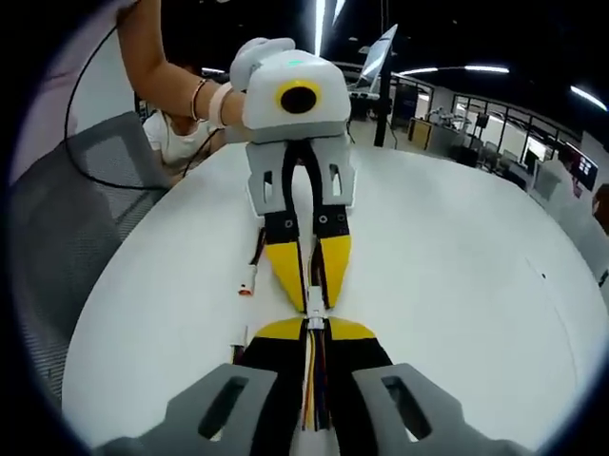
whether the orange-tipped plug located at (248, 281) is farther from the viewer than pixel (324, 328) yes
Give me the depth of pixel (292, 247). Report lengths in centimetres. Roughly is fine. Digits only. 13
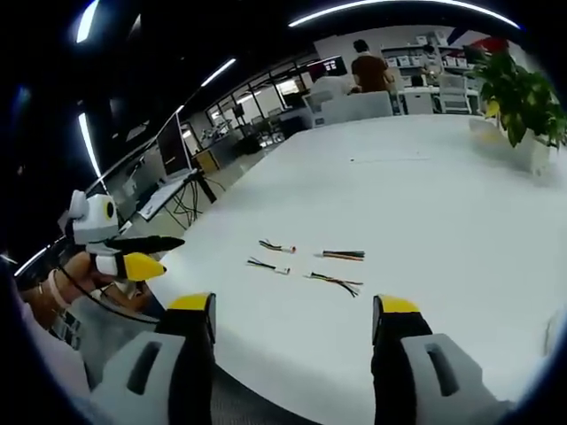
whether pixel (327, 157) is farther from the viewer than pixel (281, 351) yes
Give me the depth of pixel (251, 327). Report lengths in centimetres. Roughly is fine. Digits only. 23
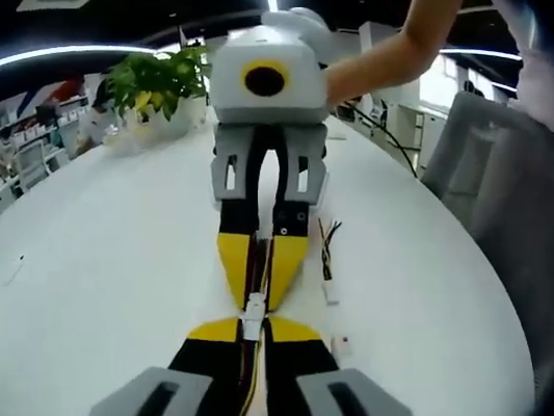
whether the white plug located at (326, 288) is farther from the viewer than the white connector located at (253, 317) yes
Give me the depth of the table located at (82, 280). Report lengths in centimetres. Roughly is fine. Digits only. 14
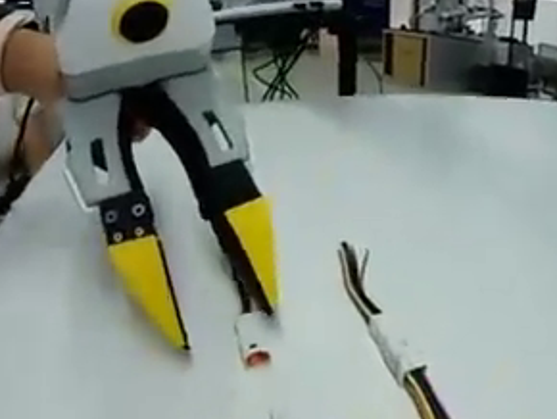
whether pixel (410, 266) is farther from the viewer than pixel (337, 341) yes
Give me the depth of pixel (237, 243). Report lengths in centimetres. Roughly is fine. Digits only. 17
